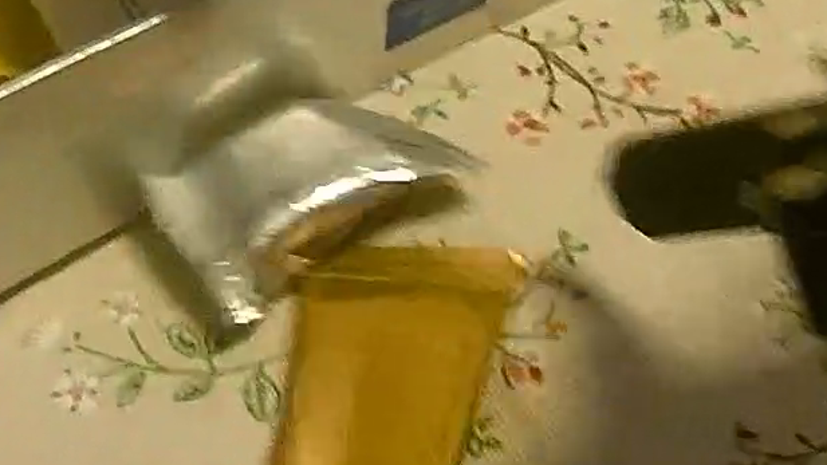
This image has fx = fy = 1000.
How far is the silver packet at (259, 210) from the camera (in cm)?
20.4
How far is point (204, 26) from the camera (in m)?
0.186
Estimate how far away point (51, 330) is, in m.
0.198
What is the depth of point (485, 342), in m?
0.166
